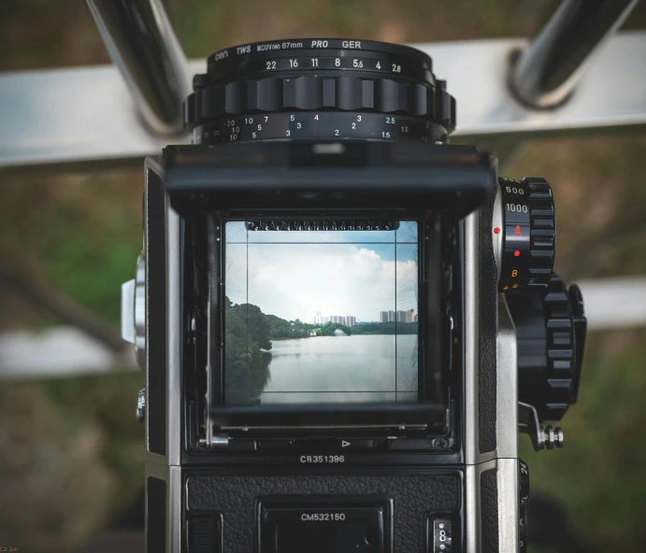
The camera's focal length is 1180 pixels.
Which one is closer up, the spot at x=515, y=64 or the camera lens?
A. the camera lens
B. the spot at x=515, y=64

A

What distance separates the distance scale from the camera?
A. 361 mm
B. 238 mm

A

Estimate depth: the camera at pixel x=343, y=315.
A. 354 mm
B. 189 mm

A

